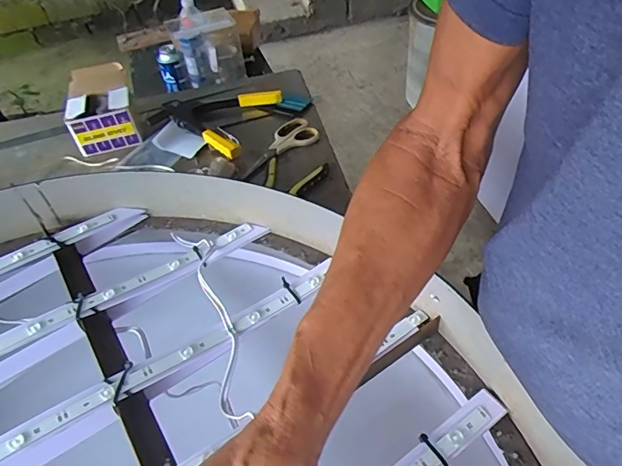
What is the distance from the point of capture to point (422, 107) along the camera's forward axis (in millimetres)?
338

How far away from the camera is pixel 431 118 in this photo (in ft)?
1.087

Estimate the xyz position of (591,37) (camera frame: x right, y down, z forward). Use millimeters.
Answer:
(127, -89, 209)

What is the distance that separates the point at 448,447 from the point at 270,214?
31.1cm

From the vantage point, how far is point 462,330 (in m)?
0.425

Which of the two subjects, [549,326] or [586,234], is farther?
[549,326]

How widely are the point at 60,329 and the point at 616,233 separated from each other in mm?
499

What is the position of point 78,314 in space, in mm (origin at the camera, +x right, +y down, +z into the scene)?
(-246, 86, 490)

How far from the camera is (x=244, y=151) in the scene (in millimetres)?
821

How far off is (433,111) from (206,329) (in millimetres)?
424

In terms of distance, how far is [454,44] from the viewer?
0.913 feet

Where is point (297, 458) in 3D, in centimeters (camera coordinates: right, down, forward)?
(-0.8, 12.5, 25.6)

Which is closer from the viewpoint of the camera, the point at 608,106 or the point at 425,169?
the point at 608,106

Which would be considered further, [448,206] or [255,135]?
[255,135]

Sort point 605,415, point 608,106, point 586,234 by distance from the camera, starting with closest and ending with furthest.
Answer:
point 608,106
point 586,234
point 605,415

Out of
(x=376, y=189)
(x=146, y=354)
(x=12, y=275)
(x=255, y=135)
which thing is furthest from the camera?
(x=255, y=135)

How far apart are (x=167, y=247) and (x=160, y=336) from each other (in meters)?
0.142

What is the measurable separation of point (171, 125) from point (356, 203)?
65.0 cm

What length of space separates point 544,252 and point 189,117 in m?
0.775

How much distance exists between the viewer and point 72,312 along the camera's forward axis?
1.602ft

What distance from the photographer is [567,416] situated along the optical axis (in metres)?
0.295

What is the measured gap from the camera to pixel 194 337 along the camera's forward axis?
613 millimetres

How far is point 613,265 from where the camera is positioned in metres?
0.234
